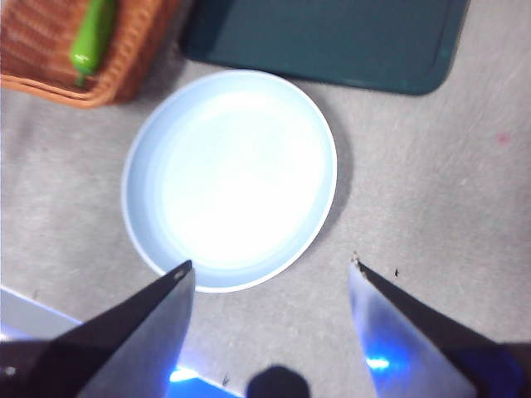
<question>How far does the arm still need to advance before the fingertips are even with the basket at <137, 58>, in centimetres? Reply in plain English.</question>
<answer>Depth-wise, along the approach, the basket at <137, 58> lies in front of the fingers by 28.3cm.</answer>
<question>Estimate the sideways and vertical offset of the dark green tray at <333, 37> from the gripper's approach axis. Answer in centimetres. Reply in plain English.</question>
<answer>Aligning the claw with the dark green tray at <333, 37> in the end effector's frame takes 5.6cm right and 8.5cm up.</answer>
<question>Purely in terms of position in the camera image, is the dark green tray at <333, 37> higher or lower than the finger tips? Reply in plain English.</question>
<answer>The dark green tray at <333, 37> is higher in the camera image.</answer>
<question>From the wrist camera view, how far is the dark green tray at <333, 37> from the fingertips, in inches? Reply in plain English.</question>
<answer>Measured from the fingertips, the dark green tray at <333, 37> is 11.6in away.</answer>
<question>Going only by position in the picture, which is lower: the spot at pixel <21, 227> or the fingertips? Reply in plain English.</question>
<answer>The fingertips are lower in the picture.</answer>
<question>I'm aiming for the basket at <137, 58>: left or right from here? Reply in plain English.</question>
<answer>The lateral correction needed for the basket at <137, 58> is to the left.</answer>
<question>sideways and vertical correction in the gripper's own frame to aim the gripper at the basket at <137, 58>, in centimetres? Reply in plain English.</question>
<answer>In the end effector's frame, pointing the fingers straight at the basket at <137, 58> calls for a shift of 13.0cm left and 6.6cm up.</answer>
